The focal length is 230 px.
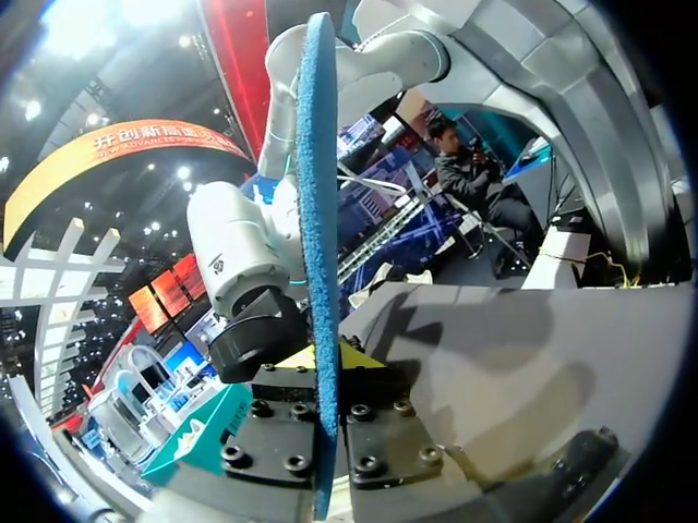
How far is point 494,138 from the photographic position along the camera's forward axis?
1487 mm

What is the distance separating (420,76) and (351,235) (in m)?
2.186

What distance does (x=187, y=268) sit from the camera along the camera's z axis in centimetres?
598.5

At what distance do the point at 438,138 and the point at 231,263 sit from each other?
156.1 centimetres

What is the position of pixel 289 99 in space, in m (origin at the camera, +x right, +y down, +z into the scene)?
(-0.086, -0.270, 0.311)

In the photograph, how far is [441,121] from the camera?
4.089 ft

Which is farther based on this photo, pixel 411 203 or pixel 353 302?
pixel 411 203

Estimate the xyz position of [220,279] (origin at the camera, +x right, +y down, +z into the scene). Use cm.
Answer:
(-11.8, 1.8, 20.4)

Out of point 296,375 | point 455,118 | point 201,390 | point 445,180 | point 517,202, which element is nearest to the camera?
point 296,375

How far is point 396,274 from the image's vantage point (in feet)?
5.761

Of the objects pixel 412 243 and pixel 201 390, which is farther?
pixel 201 390

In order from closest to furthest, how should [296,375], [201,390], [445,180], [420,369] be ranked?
[296,375]
[420,369]
[445,180]
[201,390]

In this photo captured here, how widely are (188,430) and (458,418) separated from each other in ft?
2.571

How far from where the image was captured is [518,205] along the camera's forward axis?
38.21 inches

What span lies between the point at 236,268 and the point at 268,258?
1.43 inches

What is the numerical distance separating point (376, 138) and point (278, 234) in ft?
8.751

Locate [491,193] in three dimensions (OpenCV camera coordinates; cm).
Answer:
(92.8, -41.6, 116.5)

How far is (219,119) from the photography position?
3.946 m

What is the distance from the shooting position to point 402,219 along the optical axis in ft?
8.071

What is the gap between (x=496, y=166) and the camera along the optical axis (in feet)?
3.975

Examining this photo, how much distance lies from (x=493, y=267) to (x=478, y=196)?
0.729m

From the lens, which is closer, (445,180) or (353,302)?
(445,180)

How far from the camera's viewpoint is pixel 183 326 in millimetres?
5611
